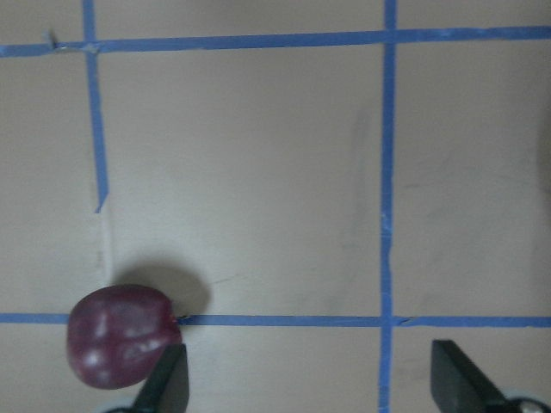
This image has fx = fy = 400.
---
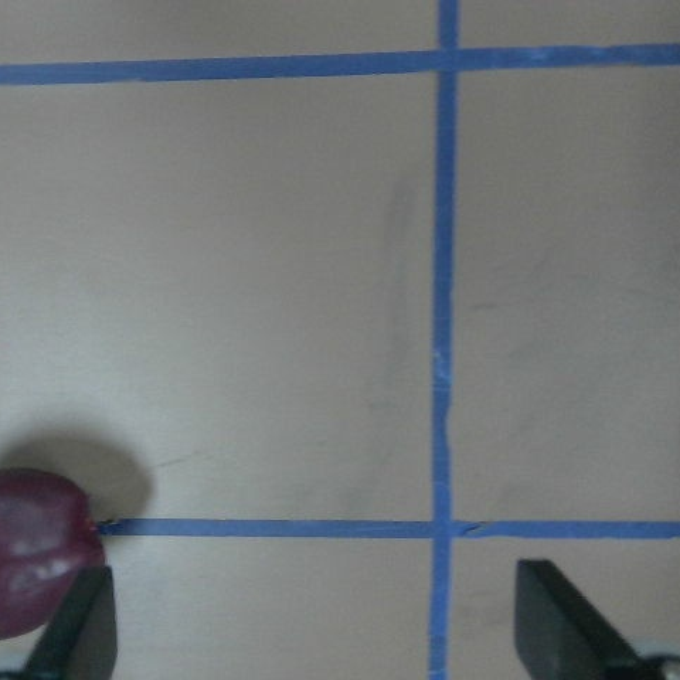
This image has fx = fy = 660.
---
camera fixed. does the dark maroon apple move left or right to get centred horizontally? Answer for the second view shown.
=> right
